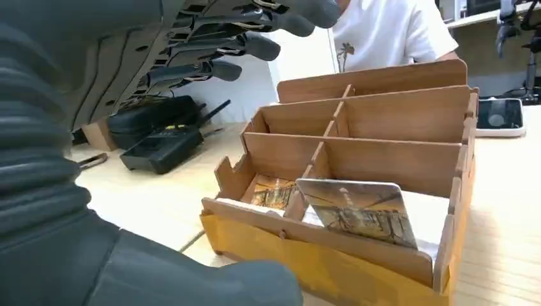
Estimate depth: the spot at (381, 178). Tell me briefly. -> 21.7 centimetres or so.
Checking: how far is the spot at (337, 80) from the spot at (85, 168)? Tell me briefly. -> It's about 71.2 centimetres.
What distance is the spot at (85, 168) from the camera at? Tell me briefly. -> It's about 71.8 centimetres away.
